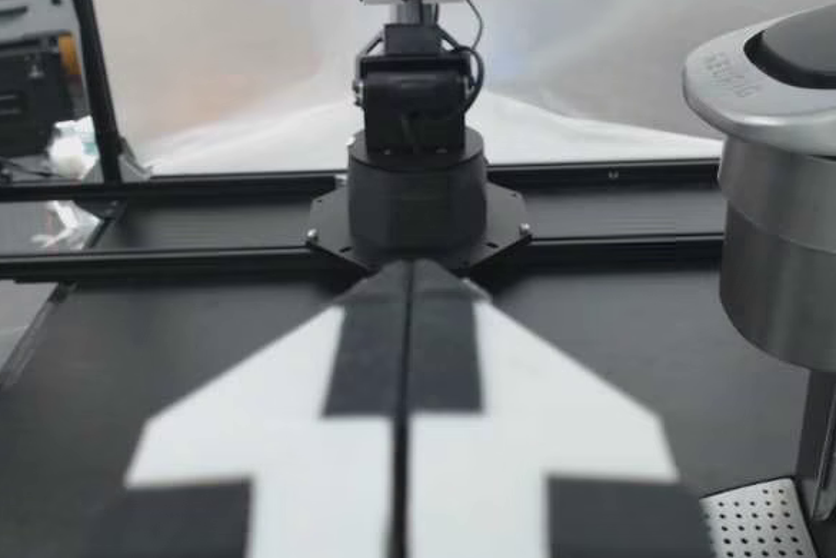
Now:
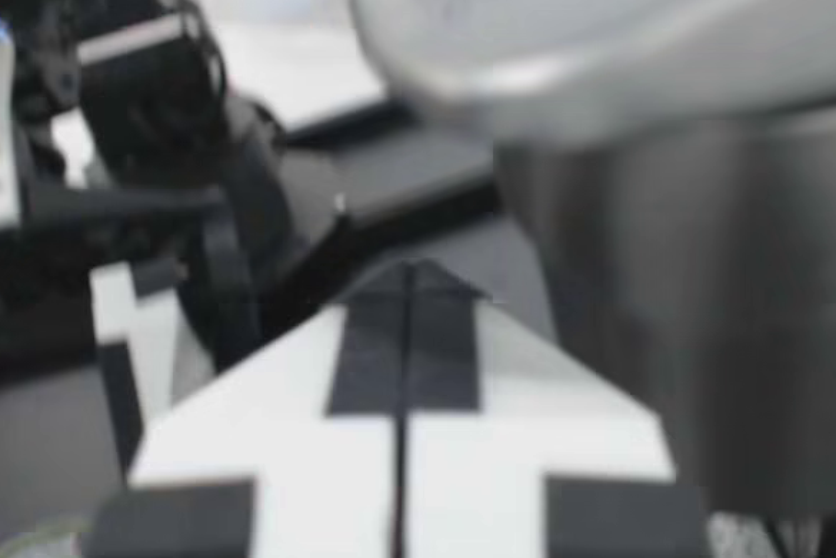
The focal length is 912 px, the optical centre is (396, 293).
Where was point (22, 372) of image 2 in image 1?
[257, 284]
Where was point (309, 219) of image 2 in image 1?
[499, 231]
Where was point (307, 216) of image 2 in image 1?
[498, 229]
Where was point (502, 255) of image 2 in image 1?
[641, 297]
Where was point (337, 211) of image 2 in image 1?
[522, 231]
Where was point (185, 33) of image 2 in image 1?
[464, 71]
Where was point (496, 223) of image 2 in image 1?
[641, 274]
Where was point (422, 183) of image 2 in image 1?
[588, 231]
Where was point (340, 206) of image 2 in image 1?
[525, 229]
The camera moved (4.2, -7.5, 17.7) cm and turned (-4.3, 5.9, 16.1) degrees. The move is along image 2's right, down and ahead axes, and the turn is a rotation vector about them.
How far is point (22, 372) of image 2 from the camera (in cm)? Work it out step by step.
Same point in image 1: (257, 284)
Lens distortion: small
Corrected for the turn = (257, 284) rotated by (4.3, -5.9, -16.1) degrees = (153, 269)
Shift in x = 153 − 22 = 131 px
Pixels from centre = 153 − 396 = -243 px
Depth = (focal length × move right − pixels from centre × move ahead) / shift = (912 × 4.2 − (-243) × 17.7) / 131 = (3830.4 − (-4301.1)) / 131 = 8131.5 / 131 = 62.1 cm
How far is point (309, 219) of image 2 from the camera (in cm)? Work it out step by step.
Same point in image 1: (499, 231)
Lens distortion: small
Corrected for the turn = (499, 231) rotated by (4.3, -5.9, -16.1) degrees = (375, 150)
Shift in y = 150 − 219 = -69 px
Pixels from centre = 150 − 293 = -143 px
Depth = (focal length × move down − pixels from centre × move ahead) / shift = (912 × (-7.5) − (-143) × 17.7) / (-69) = (-6840 − (-2531.1)) / (-69) = -4308.9 / (-69) = 62.4 cm
